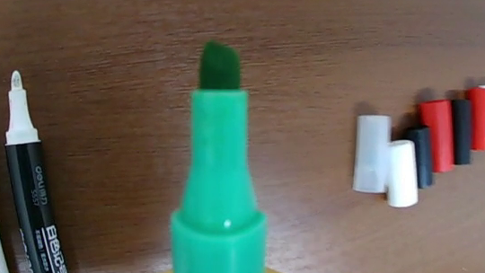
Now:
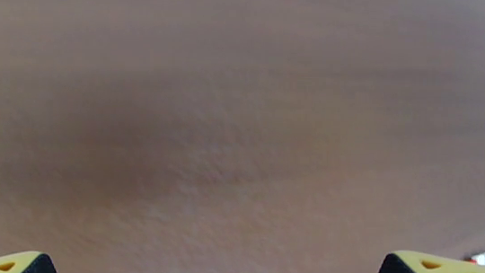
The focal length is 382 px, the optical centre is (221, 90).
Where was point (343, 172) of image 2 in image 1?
out of view
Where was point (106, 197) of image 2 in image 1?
out of view
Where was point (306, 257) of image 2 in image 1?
out of view
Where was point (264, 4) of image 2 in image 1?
out of view
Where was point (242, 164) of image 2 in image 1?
out of view
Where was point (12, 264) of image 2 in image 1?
on the gripper
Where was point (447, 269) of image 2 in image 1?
on the gripper
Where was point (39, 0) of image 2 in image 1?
out of view
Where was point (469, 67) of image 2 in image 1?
out of view
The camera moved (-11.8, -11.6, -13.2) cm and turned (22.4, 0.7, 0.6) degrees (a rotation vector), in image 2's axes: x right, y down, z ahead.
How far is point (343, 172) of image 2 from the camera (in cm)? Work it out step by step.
In image 1: out of view, so can't triangulate
Estimated depth ≈ 32.6 cm
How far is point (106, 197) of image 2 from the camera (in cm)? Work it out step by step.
In image 1: out of view, so can't triangulate
Estimated depth ≈ 26.1 cm
